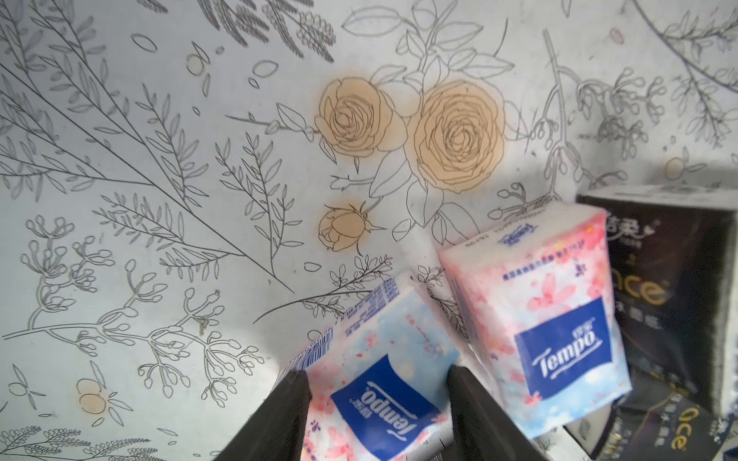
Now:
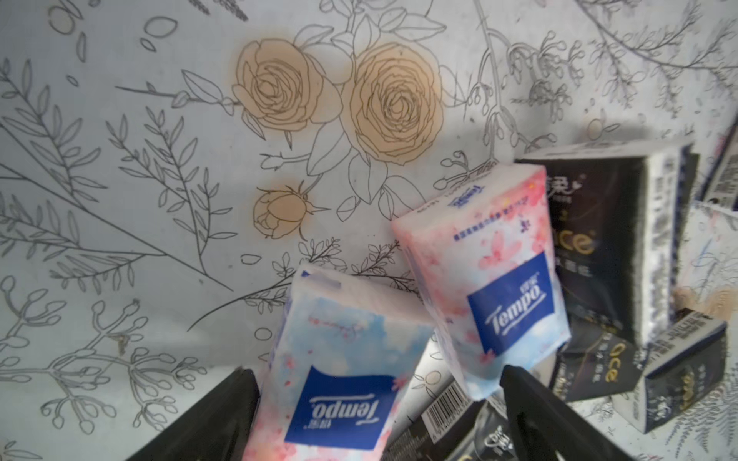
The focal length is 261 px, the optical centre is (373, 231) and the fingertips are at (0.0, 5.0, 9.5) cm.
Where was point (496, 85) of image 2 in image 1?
[562, 121]
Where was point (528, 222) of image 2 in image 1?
[584, 266]
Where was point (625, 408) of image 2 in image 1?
out of view
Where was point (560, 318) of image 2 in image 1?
[619, 368]
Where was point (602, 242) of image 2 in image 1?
[676, 294]
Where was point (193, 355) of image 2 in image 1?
[255, 345]
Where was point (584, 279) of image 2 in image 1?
[652, 330]
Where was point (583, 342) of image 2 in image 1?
[645, 399]
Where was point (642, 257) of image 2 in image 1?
[726, 317]
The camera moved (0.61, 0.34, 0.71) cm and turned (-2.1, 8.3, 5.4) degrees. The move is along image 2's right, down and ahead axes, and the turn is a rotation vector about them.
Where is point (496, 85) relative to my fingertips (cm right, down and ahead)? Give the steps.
Match in image 1: (562, 121)
Lens distortion: small, but non-square pixels can throw off triangulation
Depth by eye: about 10.4 cm
Right of the camera: about 4.9 cm
Down from the camera: about -5.5 cm
Offset = (right, down, depth) - fingertips = (4.9, -5.5, 10.4) - (0.0, 5.0, 9.5) = (4.9, -10.5, 0.9) cm
Between the fingers? no
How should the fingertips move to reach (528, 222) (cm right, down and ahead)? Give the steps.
Match in image 1: (584, 266)
Lens distortion: small, but non-square pixels can throw off triangulation
Depth by eye: about 8.8 cm
Right of the camera = (x - centre x) * depth / focal length = (528 - 373) * 8.8 / 261 = 5.2 cm
Down from the camera = (y - centre y) * depth / focal length = (222 - 231) * 8.8 / 261 = -0.3 cm
Offset = (right, down, depth) - fingertips = (5.2, -0.3, 8.8) - (0.0, 5.0, 9.5) = (5.2, -5.3, -0.7) cm
Between the fingers? no
